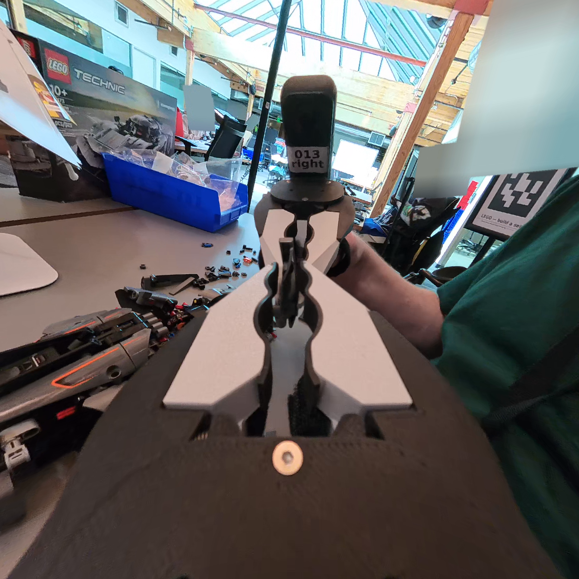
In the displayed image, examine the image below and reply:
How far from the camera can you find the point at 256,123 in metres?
4.51

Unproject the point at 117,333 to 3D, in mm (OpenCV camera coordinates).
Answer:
(-133, 34, 189)

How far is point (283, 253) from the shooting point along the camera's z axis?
165 millimetres

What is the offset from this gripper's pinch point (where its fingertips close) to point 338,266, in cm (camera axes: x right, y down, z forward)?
(4.8, -0.8, 8.9)

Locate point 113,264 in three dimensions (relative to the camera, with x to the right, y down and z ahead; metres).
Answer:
(-0.269, -0.038, 0.372)

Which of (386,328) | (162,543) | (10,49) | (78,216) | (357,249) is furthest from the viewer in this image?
(78,216)

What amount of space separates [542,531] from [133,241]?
58.3cm

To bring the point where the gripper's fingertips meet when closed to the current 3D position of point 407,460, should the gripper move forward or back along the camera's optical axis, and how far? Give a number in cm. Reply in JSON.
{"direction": "back", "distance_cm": 10.3}

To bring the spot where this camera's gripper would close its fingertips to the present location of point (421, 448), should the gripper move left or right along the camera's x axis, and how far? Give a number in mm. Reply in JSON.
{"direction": "right", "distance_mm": 29}

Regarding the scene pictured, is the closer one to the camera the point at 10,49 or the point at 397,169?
the point at 10,49

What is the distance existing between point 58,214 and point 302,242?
0.51 m

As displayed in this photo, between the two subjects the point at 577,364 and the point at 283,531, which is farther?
the point at 577,364

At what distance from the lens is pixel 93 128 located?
0.51 metres

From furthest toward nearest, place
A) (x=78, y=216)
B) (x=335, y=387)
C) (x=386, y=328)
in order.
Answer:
(x=78, y=216), (x=386, y=328), (x=335, y=387)

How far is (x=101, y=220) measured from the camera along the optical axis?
48.6 centimetres

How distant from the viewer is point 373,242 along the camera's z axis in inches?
80.17

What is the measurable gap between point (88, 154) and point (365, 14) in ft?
20.58

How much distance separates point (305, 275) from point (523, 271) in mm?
223

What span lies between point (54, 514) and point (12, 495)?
14.2 centimetres

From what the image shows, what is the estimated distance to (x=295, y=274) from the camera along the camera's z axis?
5.92 inches

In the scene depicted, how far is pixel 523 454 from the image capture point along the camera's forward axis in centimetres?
16.8

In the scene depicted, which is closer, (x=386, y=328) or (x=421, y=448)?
(x=421, y=448)

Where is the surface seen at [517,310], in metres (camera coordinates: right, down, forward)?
(0.196, 0.018, 0.209)

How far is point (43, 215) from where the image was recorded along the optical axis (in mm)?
438

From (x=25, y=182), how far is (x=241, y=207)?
43.3 centimetres

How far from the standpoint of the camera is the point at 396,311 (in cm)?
34.1

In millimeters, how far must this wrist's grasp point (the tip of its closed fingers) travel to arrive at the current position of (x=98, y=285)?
304
